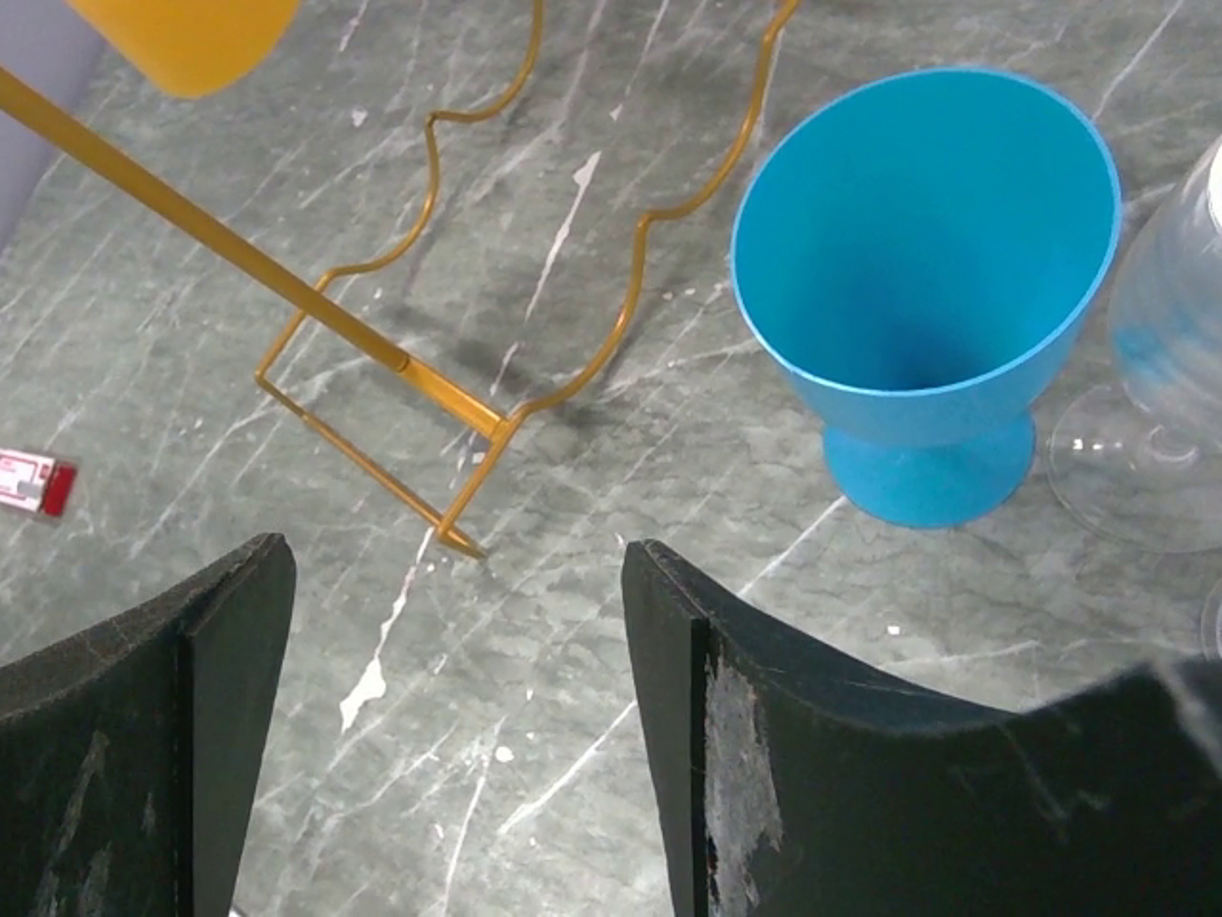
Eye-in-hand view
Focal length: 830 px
Work out how far the blue cup is from the camera's viewpoint. Give it in millimetres.
242 millimeters

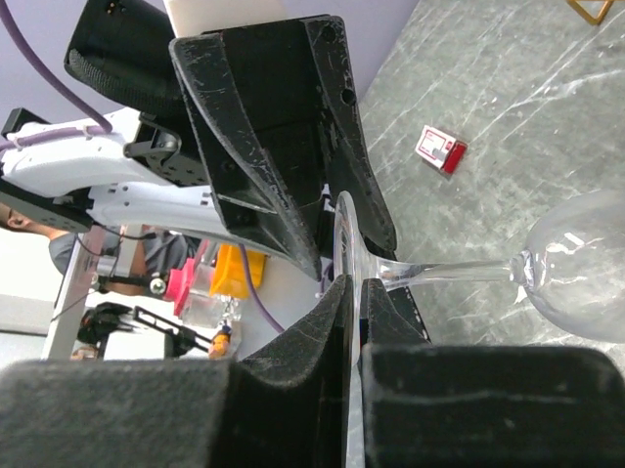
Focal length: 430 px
Work out how far the small red-and-white box is from the camera's viewpoint. Give it in millimetres.
479 millimeters

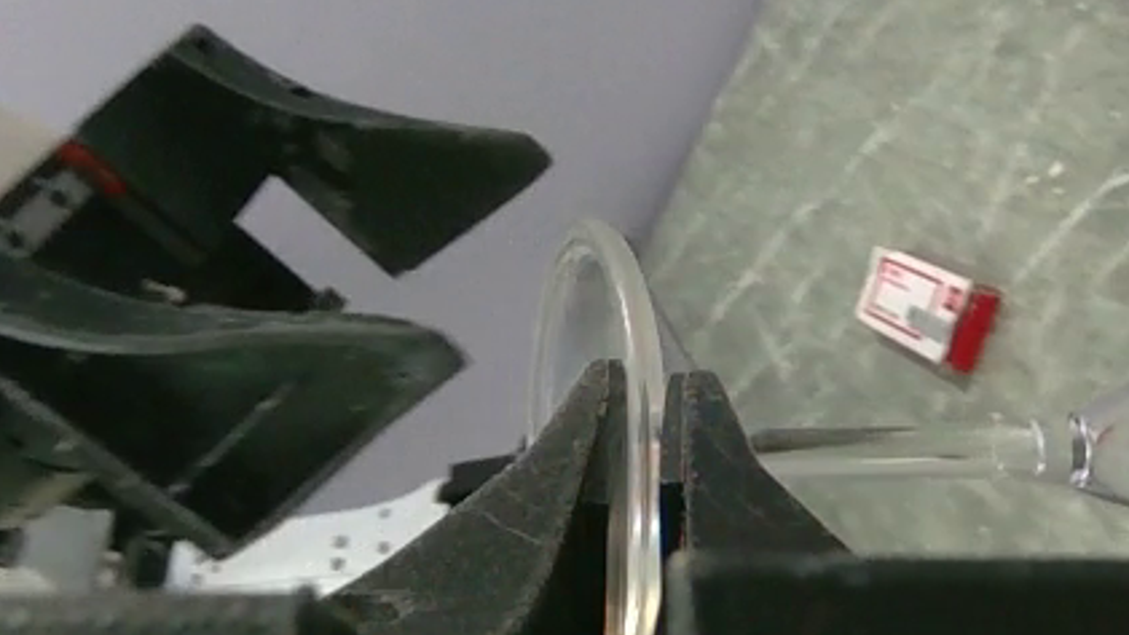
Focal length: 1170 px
Work out how far the small red-and-white box is from the camera's viewpoint. Give it in millimetres.
490 millimeters

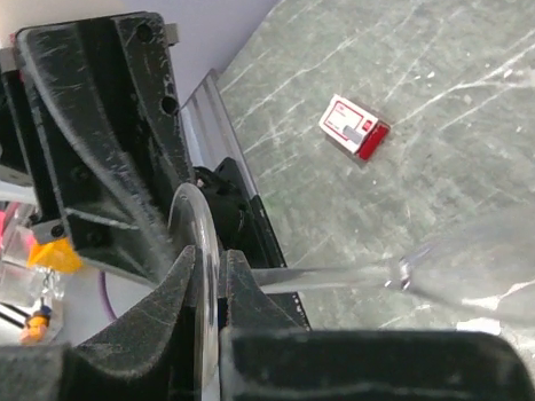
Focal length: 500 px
Work out how far the small red-and-white box is from the camera's viewpoint. Give it in millimetres.
451 millimeters

